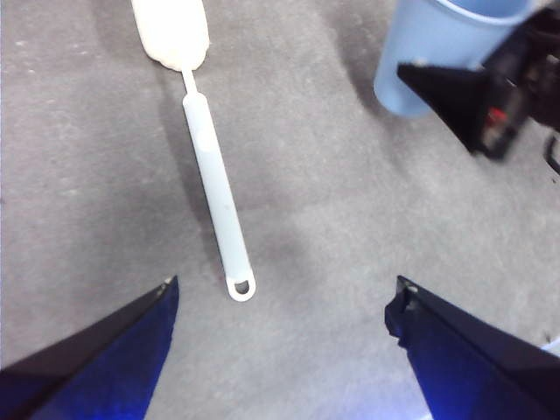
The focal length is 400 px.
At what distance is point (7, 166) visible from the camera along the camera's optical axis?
11.14 inches

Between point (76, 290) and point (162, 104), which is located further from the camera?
point (162, 104)

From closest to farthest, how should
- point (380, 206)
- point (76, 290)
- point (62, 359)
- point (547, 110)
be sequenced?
point (62, 359), point (547, 110), point (76, 290), point (380, 206)

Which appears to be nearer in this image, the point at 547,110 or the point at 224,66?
the point at 547,110

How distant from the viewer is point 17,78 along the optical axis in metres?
0.308

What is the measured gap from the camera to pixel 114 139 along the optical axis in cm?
30.9

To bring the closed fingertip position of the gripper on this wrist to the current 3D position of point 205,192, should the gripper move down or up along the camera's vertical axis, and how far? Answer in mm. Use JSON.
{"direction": "up", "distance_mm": 44}

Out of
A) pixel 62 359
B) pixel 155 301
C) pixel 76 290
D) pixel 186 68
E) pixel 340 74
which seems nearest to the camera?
pixel 62 359

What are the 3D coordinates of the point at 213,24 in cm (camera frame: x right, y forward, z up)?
(-6.8, 37.3, 17.4)

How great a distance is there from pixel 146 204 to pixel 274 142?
11.7 cm

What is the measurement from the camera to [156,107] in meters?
0.328

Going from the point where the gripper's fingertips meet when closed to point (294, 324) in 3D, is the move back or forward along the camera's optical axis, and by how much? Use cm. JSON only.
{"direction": "forward", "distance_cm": 16.8}

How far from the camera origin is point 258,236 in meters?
0.308

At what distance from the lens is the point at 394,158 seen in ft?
1.200

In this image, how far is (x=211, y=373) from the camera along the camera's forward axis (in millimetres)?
66

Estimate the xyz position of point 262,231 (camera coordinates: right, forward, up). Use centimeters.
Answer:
(-1.9, 31.1, -1.6)

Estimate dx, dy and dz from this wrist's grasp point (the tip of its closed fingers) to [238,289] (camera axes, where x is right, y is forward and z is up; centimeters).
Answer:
(-3.6, 16.7, -2.8)

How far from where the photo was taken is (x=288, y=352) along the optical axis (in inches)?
11.16

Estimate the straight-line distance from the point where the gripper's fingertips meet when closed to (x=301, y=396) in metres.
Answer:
0.181

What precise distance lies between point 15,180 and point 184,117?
0.425ft

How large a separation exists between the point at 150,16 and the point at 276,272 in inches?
8.64

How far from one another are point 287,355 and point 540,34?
0.264 meters

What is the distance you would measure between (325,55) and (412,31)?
132 millimetres

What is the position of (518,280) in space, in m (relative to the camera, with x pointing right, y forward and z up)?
(0.203, 0.351, -0.061)

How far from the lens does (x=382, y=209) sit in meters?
0.344

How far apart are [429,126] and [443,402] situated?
1.227 feet

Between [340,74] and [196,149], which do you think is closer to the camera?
[196,149]
